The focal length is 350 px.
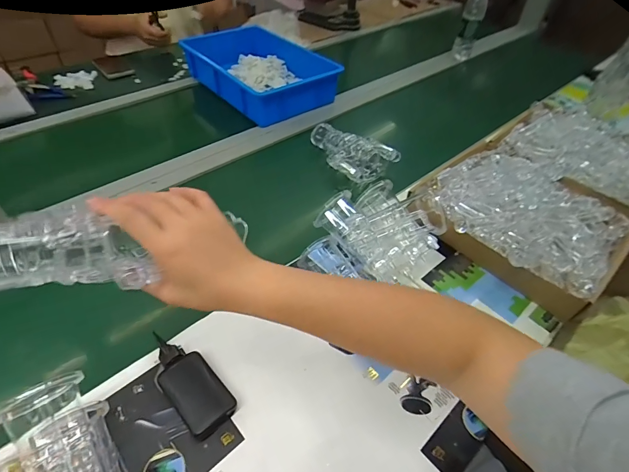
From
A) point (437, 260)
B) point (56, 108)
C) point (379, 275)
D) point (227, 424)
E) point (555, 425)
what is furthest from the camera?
point (56, 108)

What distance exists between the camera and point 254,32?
3.426 ft

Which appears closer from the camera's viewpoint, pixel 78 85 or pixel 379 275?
pixel 379 275

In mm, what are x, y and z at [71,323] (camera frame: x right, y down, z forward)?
(-565, 202, 808)

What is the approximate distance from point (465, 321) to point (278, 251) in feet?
2.225

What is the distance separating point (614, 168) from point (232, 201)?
2.758 feet

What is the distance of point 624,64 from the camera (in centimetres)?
95.2

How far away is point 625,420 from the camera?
21.9cm

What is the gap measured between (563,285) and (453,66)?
1.013 metres

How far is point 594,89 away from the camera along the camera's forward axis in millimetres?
1053

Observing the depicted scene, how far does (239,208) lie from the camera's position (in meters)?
0.955

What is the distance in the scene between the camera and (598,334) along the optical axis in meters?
0.605

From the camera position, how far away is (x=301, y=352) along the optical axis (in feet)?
1.533

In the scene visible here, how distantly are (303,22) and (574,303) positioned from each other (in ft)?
4.703

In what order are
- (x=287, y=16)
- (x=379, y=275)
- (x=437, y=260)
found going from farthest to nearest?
(x=287, y=16) → (x=437, y=260) → (x=379, y=275)

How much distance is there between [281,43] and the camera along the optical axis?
105.0 centimetres

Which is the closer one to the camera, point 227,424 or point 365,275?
point 227,424

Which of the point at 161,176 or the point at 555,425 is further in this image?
the point at 161,176

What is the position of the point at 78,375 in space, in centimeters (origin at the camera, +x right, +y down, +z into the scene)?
(-23.3, 13.7, 34.3)

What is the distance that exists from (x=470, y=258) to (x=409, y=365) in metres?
0.323

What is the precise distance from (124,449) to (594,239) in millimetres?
698

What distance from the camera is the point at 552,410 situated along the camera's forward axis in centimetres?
24.1

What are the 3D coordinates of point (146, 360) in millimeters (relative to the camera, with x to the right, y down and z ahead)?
(-206, 152, 429)
